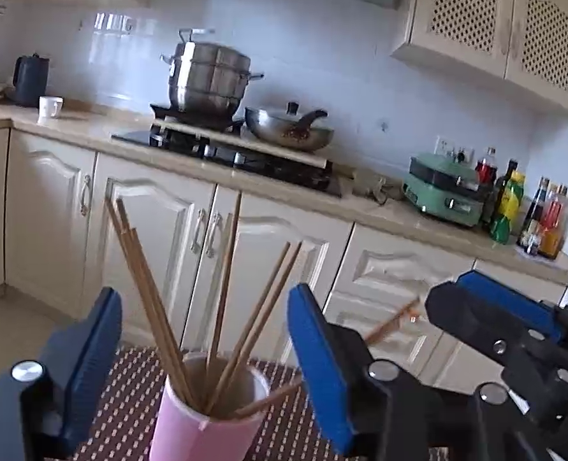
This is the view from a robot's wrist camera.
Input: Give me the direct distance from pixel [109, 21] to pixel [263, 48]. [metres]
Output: 0.75
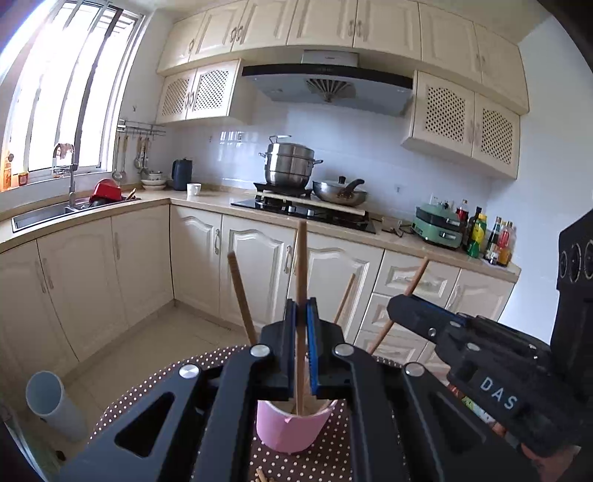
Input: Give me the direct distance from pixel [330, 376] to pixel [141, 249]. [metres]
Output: 1.30
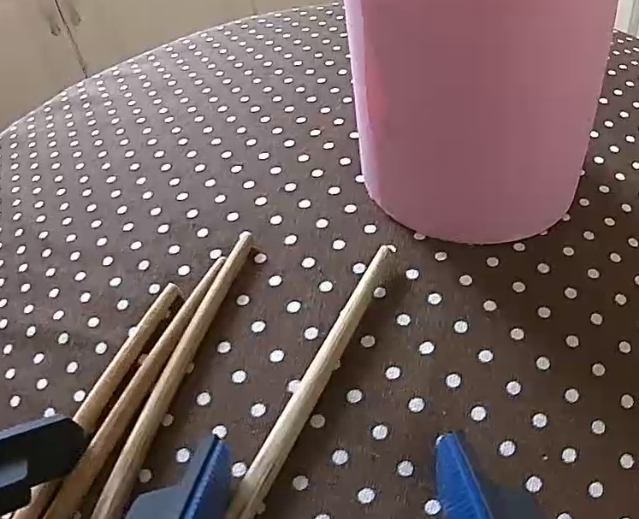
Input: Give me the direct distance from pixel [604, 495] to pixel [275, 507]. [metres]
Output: 0.09
